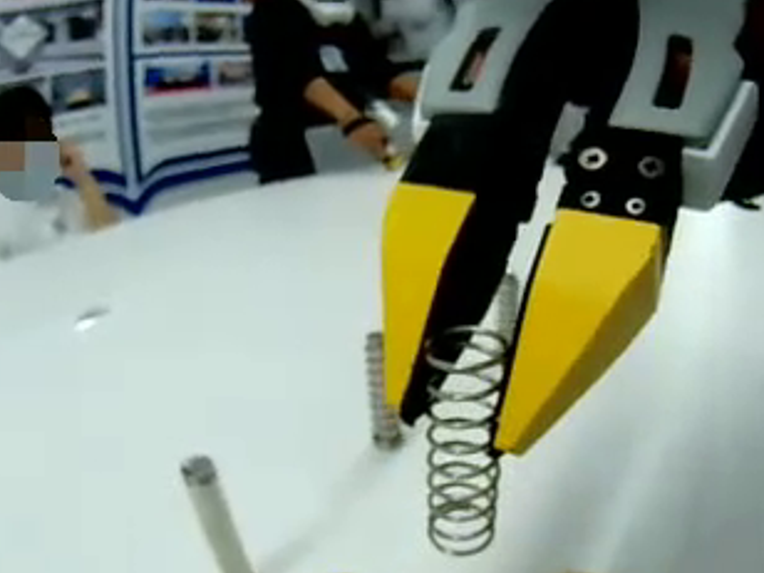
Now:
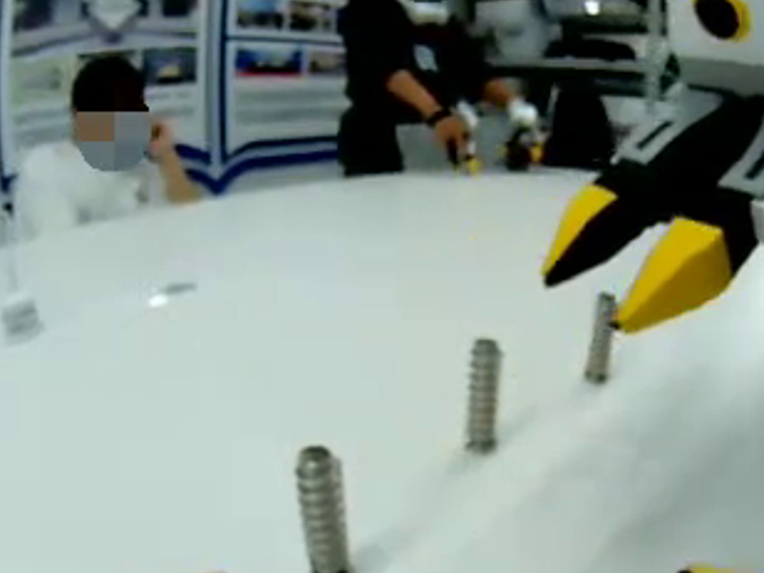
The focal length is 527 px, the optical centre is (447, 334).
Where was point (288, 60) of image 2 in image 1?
[197, 74]
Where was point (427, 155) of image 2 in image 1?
[338, 155]
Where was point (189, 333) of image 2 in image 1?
[102, 359]
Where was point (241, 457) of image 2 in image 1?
[153, 478]
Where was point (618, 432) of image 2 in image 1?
hidden
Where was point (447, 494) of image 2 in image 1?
[353, 495]
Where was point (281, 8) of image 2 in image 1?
[187, 22]
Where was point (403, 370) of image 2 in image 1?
[308, 374]
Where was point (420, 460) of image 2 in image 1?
[325, 462]
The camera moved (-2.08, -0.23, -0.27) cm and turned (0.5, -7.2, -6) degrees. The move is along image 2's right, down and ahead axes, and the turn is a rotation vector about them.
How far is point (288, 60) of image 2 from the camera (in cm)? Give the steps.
In image 1: (197, 74)
Lens distortion: too large to triangulate
Estimated depth ≈ 215.7 cm
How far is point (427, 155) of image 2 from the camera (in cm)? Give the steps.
In image 1: (338, 155)
Lens distortion: too large to triangulate
Estimated depth ≈ 157.2 cm
